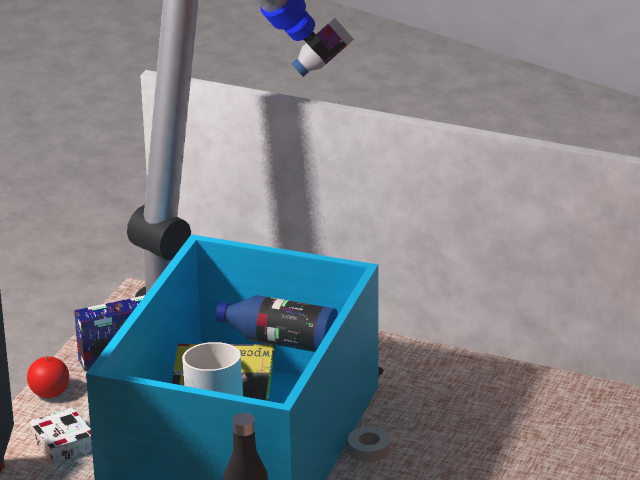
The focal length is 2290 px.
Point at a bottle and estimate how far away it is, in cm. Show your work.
Pixel: (279, 321)
Edge pixels: (271, 343), (279, 299)
Span in the image = sqrt((279 - 271)^2 + (343 - 299)^2) = 45 px
Real span ≈ 6.6 cm
Depth = focal length * real span / span in the image = 2290 * 6.6 / 45 = 335.9 cm
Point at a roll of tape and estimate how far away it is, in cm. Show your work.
Pixel: (369, 450)
Edge pixels: (348, 444), (390, 444)
Span in the image = 390 - 348 = 42 px
Real span ≈ 6.2 cm
Depth = focal length * real span / span in the image = 2290 * 6.2 / 42 = 338.0 cm
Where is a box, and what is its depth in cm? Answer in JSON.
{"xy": [61, 435], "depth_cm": 338.1}
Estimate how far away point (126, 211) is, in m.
5.722
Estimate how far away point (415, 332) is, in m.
3.781
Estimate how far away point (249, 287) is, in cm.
349.9
